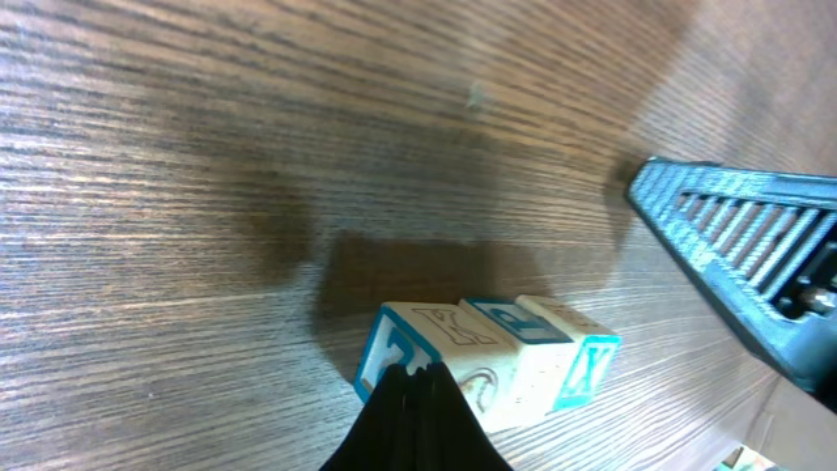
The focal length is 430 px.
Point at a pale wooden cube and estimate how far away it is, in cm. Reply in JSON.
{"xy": [425, 332], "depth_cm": 10.9}
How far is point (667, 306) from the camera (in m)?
0.262
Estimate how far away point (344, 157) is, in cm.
10.1
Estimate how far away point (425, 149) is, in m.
0.113
